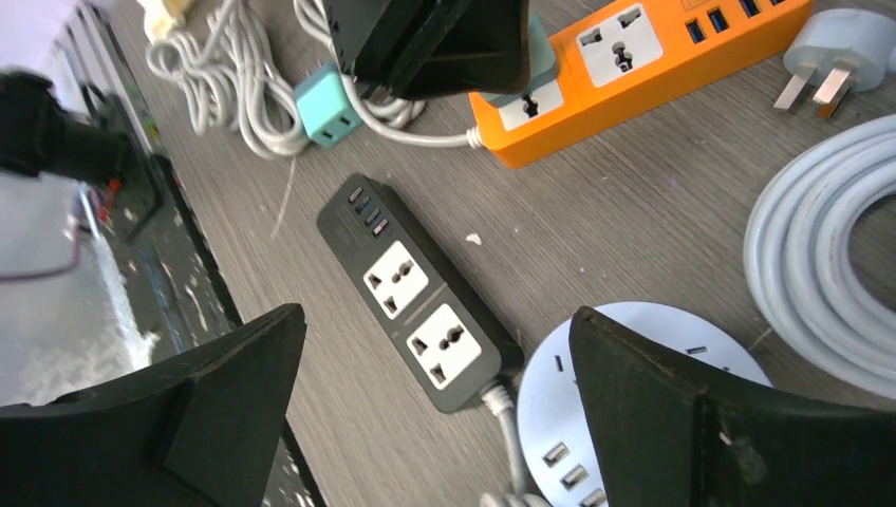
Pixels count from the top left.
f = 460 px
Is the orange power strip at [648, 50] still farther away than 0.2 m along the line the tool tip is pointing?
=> no
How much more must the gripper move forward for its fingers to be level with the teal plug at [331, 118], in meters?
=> approximately 0.201 m
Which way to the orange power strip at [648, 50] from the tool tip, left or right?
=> right
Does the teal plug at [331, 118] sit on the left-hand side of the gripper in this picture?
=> yes
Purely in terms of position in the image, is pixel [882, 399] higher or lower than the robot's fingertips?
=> lower
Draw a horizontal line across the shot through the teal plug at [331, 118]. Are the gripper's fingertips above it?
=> no
